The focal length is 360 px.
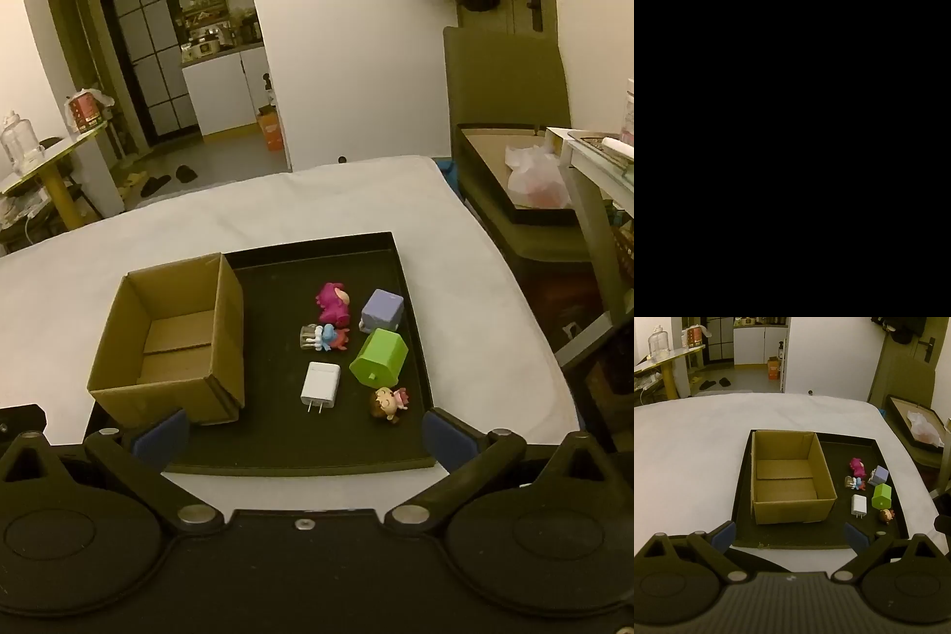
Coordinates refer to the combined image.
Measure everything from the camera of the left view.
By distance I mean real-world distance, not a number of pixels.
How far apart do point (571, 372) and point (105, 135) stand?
11.117 ft

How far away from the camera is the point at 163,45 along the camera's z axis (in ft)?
7.248

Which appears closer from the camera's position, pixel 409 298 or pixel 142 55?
pixel 409 298

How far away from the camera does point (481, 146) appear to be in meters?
0.672

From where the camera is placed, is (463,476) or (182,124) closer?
(463,476)

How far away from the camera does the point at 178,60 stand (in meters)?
2.332

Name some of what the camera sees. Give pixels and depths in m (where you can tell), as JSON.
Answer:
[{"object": "round side table", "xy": [47, 162], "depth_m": 0.750}, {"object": "white charger plug", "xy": [320, 383], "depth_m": 0.378}, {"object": "empty open cardboard box", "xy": [170, 342], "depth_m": 0.456}, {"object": "shelf", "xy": [613, 183]}, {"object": "white-covered table", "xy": [27, 302], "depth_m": 0.641}, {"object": "black tray", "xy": [276, 439], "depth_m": 0.355}]

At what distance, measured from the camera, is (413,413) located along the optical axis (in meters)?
0.352

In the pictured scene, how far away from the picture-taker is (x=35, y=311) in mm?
607

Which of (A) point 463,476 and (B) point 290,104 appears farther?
(B) point 290,104

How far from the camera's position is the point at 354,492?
1.003ft

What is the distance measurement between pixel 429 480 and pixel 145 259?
619mm

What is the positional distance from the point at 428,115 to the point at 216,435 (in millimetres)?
1654

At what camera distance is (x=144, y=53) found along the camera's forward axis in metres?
2.233

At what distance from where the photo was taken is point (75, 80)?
6.682ft

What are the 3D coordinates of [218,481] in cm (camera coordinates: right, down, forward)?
(-9.8, 16.5, 32.8)

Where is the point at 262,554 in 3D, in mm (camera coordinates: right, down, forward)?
(-8, 36, 46)

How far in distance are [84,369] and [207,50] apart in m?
2.580
